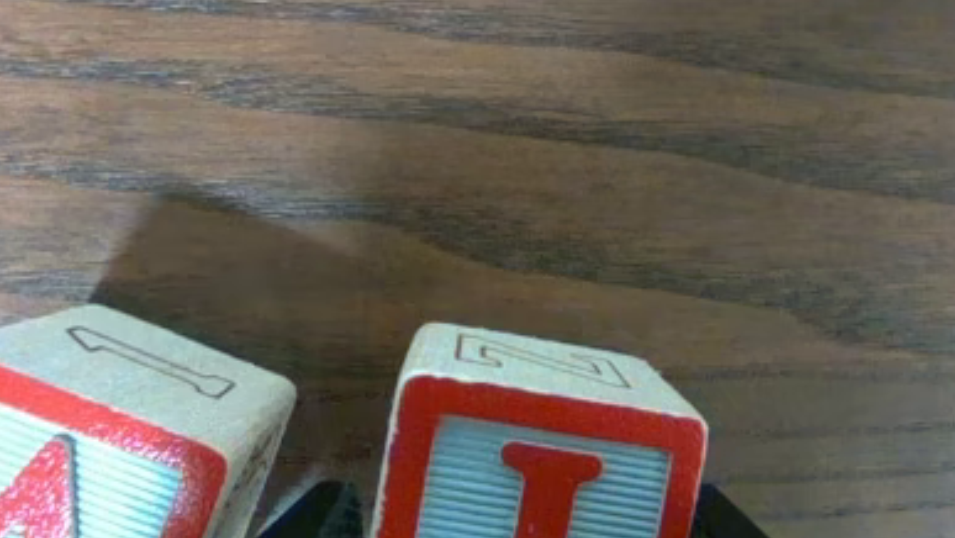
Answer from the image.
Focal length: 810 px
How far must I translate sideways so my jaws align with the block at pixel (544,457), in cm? 0.4 cm to the right to line up with the block at pixel (544,457).
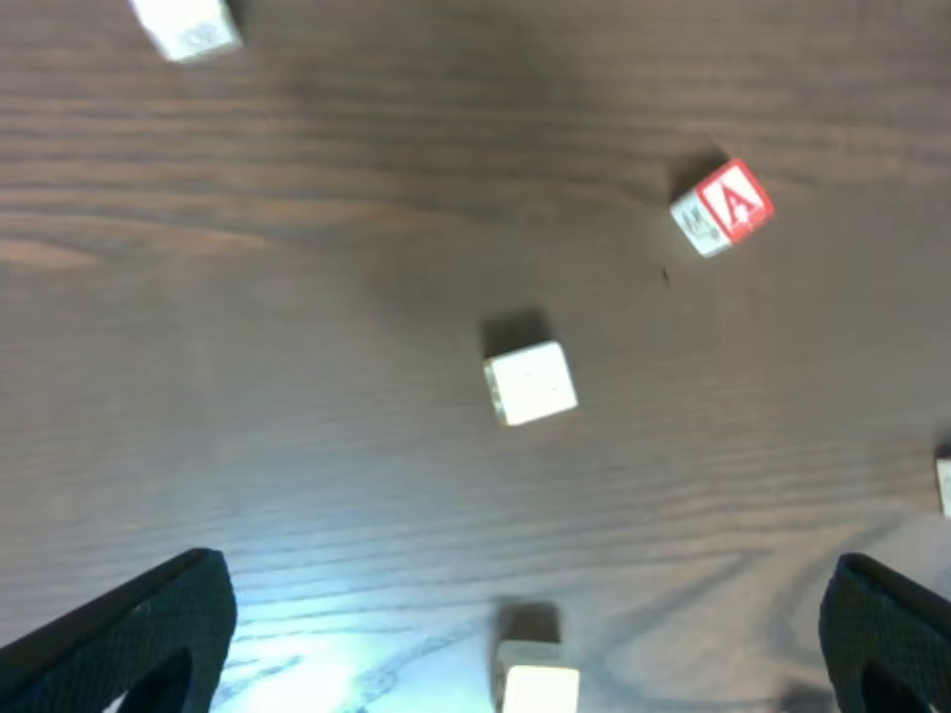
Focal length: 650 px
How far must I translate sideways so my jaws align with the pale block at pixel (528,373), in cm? 0.3 cm to the right to line up with the pale block at pixel (528,373).
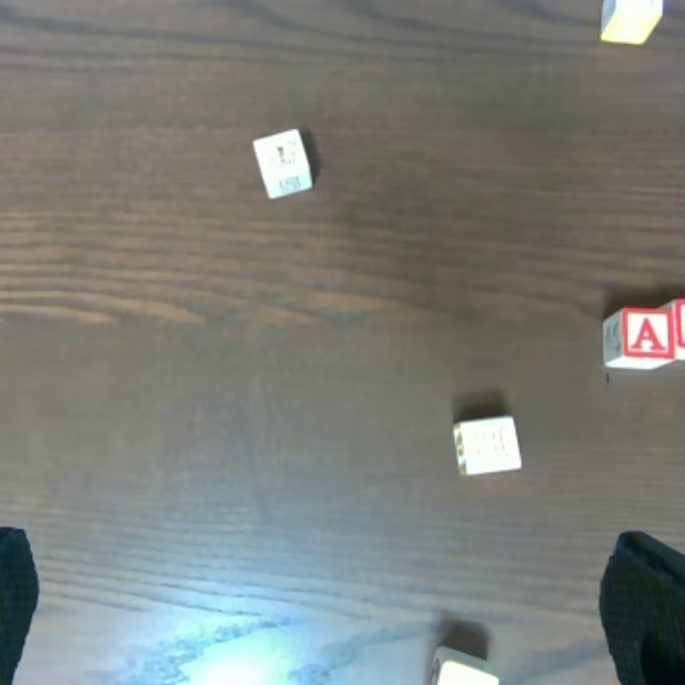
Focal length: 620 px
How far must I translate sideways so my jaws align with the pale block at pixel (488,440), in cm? 10.0 cm to the right to line up with the pale block at pixel (488,440).
